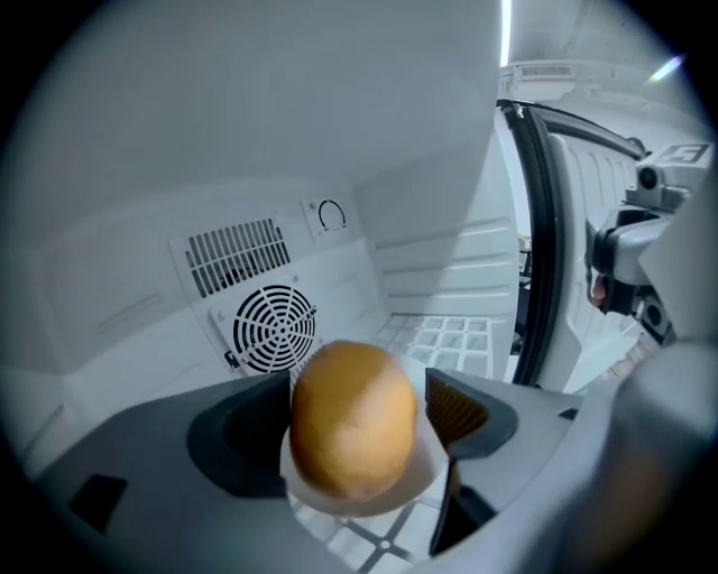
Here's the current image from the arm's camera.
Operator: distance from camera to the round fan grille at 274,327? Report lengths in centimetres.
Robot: About 14.0 cm.
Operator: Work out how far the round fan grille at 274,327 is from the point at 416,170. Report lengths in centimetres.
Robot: About 23.3 cm.
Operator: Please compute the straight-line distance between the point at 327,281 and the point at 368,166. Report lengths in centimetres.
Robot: About 14.7 cm.
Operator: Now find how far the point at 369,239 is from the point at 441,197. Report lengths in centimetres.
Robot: About 11.8 cm.
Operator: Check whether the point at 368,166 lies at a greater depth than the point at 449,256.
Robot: Nope.
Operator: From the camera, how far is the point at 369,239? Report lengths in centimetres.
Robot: About 25.5 cm.
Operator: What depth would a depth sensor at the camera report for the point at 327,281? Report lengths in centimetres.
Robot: About 19.9 cm.
